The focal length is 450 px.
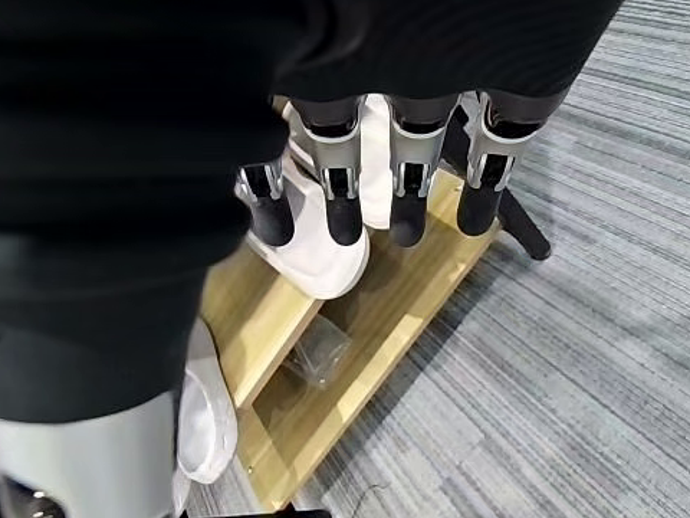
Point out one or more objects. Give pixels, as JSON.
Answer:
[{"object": "rack", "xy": [357, 318]}]

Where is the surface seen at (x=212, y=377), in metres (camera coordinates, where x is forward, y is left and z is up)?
(0.519, 0.156, -0.138)

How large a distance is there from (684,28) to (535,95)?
0.783m

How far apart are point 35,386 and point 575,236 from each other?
690 millimetres

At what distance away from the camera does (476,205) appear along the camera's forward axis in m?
0.164

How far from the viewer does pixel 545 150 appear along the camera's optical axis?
2.390ft

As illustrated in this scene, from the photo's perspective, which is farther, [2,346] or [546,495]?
[546,495]

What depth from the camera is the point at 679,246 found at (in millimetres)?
548

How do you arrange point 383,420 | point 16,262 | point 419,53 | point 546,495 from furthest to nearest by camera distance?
1. point 383,420
2. point 546,495
3. point 419,53
4. point 16,262

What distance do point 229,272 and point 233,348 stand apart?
0.371ft

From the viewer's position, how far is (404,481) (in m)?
0.650

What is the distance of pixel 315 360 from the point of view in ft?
2.279

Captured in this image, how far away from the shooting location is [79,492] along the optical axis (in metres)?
0.062

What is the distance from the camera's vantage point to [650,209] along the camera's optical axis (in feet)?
1.930

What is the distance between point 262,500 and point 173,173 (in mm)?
746

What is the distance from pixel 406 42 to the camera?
73mm

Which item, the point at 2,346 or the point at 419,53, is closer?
the point at 2,346

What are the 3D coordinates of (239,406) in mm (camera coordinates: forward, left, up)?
(499, 121, -166)
